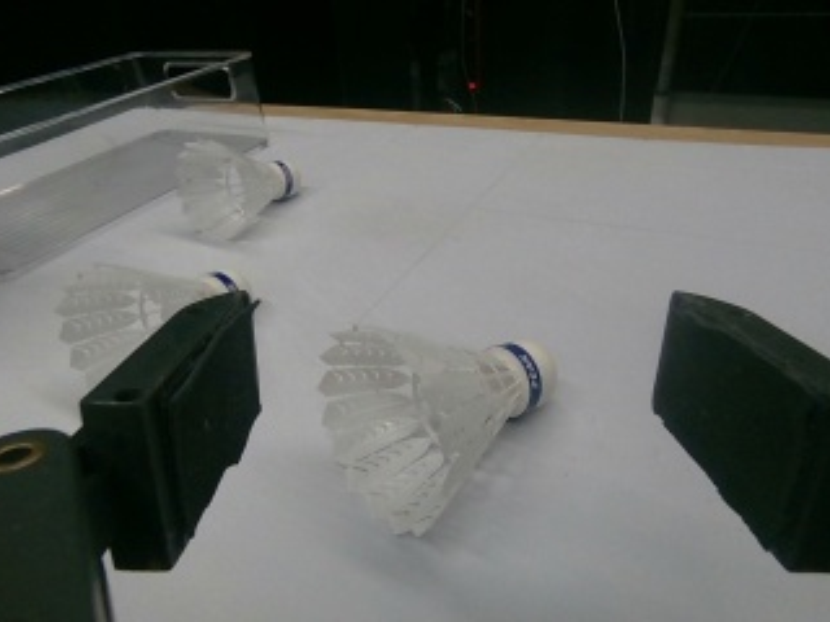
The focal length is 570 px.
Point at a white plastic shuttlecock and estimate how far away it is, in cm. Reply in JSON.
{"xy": [403, 457], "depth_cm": 19.6}
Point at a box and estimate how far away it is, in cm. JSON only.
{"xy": [35, 156], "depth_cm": 33.1}
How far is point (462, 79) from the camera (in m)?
1.554
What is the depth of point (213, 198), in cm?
35.2
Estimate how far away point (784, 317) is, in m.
0.241
